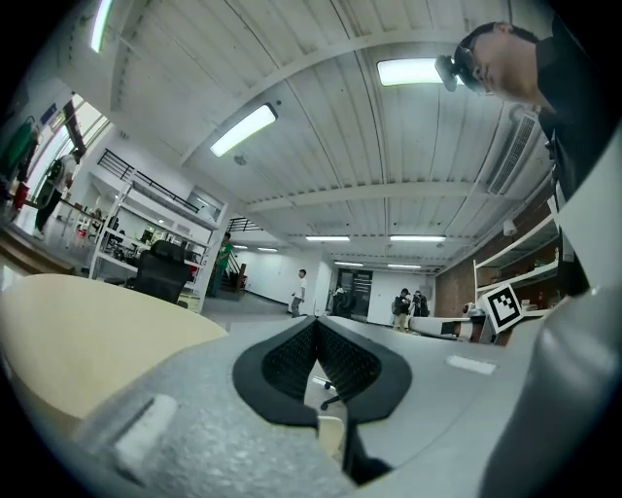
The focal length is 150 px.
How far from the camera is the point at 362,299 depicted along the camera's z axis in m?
5.212

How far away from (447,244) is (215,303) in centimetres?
620.1

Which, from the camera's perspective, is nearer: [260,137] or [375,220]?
[260,137]

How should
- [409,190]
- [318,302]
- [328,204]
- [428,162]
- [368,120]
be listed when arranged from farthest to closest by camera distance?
1. [318,302]
2. [328,204]
3. [409,190]
4. [428,162]
5. [368,120]

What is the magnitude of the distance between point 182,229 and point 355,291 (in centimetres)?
827.0

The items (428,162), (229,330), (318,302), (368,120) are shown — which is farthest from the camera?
(318,302)

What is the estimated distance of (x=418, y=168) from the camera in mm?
1660

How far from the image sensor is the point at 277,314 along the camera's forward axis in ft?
15.205

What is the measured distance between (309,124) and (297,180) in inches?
43.14

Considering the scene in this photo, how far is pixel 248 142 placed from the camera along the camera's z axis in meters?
1.831

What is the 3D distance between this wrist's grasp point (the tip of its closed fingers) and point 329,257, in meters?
5.532

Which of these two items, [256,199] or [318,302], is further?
[318,302]

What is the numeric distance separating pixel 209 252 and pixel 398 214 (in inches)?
158.91

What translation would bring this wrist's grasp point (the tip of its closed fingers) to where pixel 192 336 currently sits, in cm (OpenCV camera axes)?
(-53.1, 34.7, 36.8)

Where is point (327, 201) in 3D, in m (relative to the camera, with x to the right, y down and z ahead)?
(0.263, -0.767, 2.534)

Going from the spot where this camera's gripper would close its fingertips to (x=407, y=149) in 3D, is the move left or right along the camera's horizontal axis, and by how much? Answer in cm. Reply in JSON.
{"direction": "right", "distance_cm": 118.7}

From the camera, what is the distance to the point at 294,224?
4251 millimetres

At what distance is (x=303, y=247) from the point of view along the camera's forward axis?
17.610 ft

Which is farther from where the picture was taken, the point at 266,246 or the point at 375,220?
the point at 266,246

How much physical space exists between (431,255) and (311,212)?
4.303 meters

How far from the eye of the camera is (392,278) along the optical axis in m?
5.185

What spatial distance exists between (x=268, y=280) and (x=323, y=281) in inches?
80.93

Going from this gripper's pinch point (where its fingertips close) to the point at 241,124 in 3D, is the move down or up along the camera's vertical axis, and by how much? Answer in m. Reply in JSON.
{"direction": "up", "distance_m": 1.339}

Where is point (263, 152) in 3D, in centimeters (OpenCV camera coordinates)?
(-74.5, -143.5, 199.0)

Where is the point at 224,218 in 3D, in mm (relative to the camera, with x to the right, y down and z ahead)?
(-2060, -625, 3110)

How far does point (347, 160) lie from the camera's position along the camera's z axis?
1902 mm

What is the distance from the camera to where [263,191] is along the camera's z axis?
2996 millimetres
